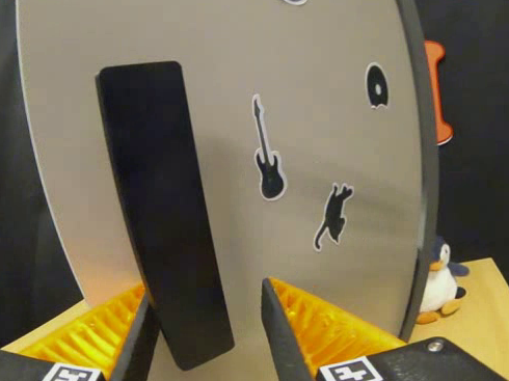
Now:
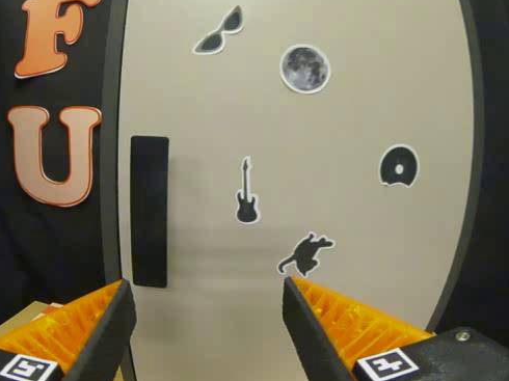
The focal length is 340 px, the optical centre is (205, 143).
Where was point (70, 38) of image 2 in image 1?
hidden
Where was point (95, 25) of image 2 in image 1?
hidden
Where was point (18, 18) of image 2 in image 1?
hidden
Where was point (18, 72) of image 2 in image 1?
hidden
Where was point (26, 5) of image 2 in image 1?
hidden
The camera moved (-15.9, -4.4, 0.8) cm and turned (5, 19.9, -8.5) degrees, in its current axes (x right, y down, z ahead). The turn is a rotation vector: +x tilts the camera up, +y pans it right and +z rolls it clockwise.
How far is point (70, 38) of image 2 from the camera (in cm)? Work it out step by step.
Match in image 1: hidden, so can't triangulate
Estimated depth ≈ 71.8 cm
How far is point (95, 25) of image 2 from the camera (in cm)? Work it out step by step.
Match in image 1: hidden, so can't triangulate
Estimated depth ≈ 72.4 cm
